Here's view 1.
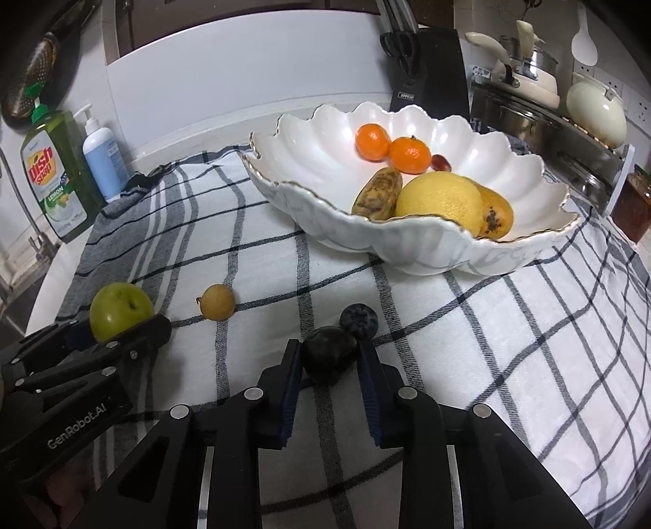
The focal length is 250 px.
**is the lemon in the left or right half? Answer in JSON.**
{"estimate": "right"}

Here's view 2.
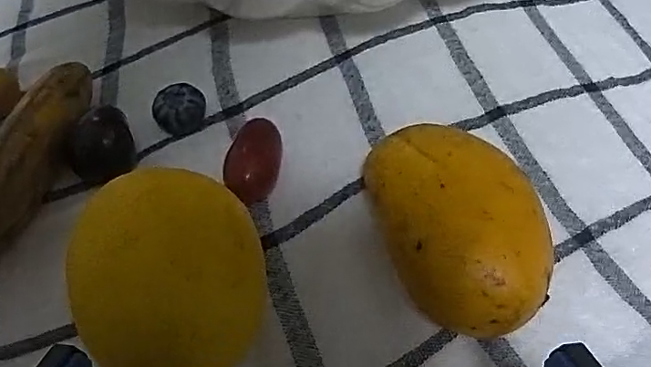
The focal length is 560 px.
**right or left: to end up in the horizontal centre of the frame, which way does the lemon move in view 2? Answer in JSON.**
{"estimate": "right"}

